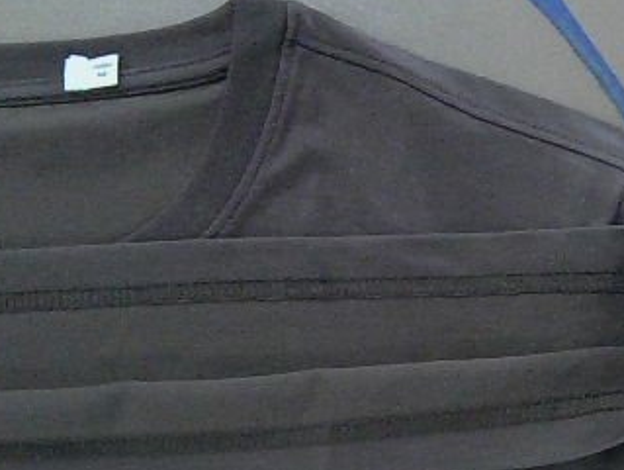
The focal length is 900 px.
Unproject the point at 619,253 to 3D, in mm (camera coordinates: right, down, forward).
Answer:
(105, 6, 301)

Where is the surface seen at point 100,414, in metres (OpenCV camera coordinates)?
(-0.071, 0.061, 0.308)

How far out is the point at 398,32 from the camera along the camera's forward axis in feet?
1.065

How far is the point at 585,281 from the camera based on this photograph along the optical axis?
0.302m

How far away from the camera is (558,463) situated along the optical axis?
0.291m

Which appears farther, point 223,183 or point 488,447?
point 223,183

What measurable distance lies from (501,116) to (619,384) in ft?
0.330

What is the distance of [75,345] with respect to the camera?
31.4 cm

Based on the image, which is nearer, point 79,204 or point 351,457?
point 351,457

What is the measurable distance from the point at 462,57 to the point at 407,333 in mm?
100

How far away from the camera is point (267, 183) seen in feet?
1.045

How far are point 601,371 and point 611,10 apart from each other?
0.127 metres

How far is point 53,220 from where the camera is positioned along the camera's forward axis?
32.3 cm

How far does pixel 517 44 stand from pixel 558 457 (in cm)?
14.4

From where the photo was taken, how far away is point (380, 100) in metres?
0.320

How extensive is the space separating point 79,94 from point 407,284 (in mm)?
134

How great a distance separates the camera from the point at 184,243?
318 millimetres

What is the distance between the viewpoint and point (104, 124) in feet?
1.076

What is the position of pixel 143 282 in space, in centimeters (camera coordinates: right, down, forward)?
(-5.8, 1.7, 31.6)

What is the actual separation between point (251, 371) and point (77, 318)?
0.063 m

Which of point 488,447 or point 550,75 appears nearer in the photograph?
point 488,447
